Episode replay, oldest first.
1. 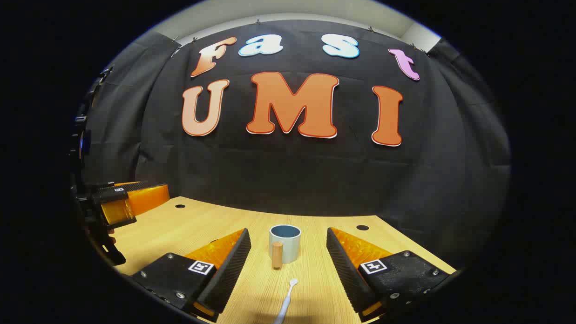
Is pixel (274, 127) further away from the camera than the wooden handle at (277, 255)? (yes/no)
yes
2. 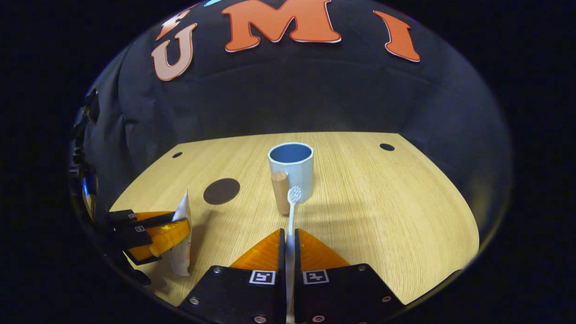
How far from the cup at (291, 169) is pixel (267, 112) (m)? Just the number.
0.36
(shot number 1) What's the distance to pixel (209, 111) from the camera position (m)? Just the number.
0.58
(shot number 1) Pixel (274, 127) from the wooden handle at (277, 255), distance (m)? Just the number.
0.48
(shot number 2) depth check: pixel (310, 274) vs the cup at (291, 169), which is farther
cup at (291, 169)
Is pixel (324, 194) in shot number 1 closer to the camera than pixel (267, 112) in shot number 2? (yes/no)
no
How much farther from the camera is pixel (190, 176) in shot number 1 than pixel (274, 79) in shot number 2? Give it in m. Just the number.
0.24
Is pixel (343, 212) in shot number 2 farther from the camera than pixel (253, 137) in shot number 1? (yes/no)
no
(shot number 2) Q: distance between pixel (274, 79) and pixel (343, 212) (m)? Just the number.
0.45
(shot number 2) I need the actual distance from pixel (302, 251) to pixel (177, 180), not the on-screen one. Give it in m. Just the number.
0.43
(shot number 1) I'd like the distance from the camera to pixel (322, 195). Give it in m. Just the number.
0.60
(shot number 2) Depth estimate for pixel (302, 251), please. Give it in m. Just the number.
0.10
